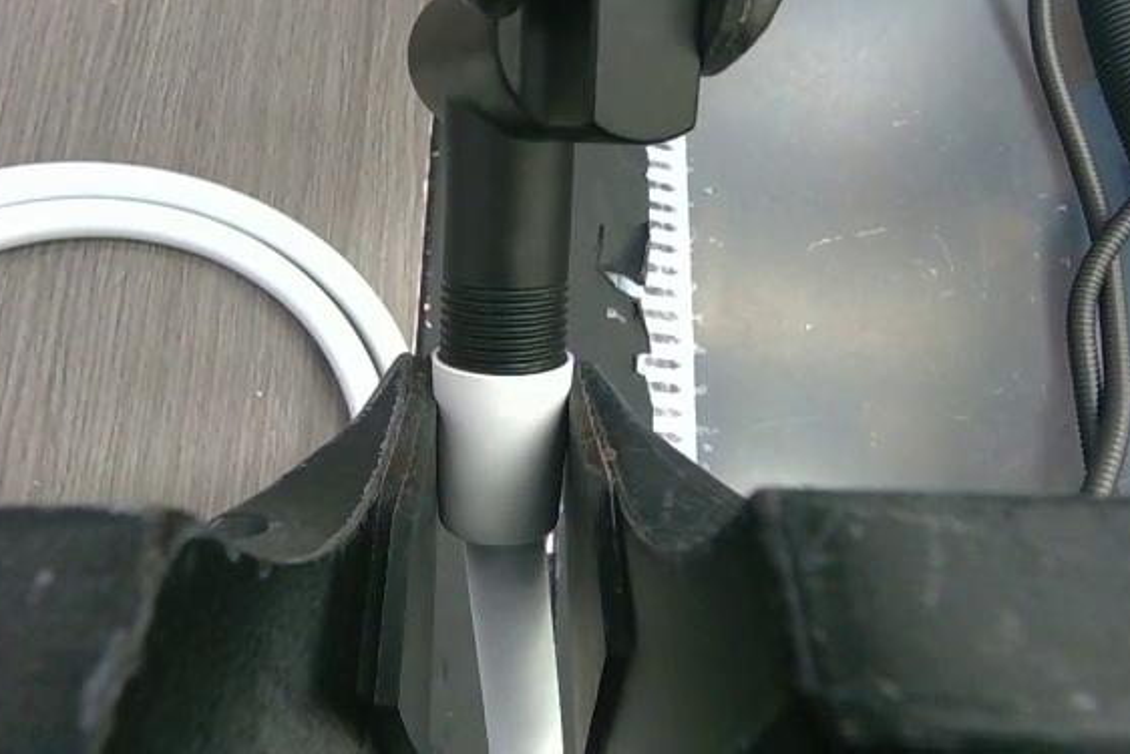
gripper aperture needed for the threaded port at (497, 330)?
Approx. 1.2 centimetres.
I'd like the real length of the threaded port at (497, 330), please.
Approx. 1.9 centimetres.
What's the camera depth reading for the threaded port at (497, 330)?
Approx. 11.3 centimetres.
